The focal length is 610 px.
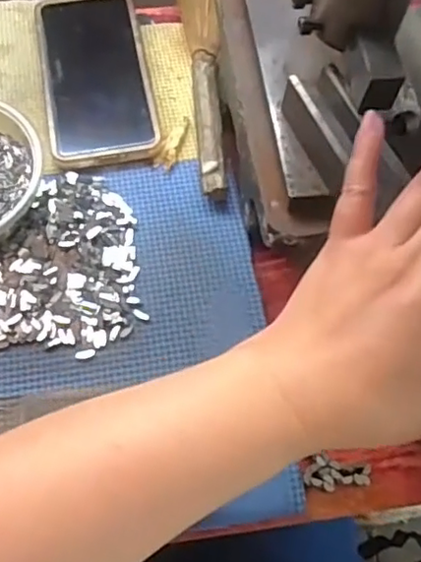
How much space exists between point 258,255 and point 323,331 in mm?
140

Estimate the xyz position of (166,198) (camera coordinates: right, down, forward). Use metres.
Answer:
(-0.030, -0.057, 0.412)

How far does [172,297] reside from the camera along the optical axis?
0.385 meters

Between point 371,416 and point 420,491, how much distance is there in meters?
0.136

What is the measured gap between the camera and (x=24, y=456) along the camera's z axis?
24.3cm

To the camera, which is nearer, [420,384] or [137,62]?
[420,384]

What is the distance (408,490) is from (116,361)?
18.2cm

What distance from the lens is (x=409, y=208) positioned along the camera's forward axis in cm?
26.7

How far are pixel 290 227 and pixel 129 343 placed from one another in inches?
4.72

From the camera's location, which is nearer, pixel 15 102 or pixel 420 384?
pixel 420 384

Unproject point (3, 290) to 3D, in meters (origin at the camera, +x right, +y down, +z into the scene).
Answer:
(-0.127, 0.006, 0.370)

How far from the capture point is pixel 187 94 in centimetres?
45.0

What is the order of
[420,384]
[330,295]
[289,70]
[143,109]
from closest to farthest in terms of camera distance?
[420,384]
[330,295]
[289,70]
[143,109]

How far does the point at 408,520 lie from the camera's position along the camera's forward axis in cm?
107.4

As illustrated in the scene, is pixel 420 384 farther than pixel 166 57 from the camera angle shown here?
No

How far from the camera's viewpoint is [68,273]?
37.2 cm

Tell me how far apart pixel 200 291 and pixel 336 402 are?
152mm

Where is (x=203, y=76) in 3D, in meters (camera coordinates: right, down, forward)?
(-0.005, -0.151, 0.438)

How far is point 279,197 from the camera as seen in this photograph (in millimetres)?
339

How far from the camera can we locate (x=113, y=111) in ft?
1.425

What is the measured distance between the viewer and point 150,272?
0.389m

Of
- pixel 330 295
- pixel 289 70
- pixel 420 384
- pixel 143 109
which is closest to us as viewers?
pixel 420 384

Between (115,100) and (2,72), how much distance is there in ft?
0.305
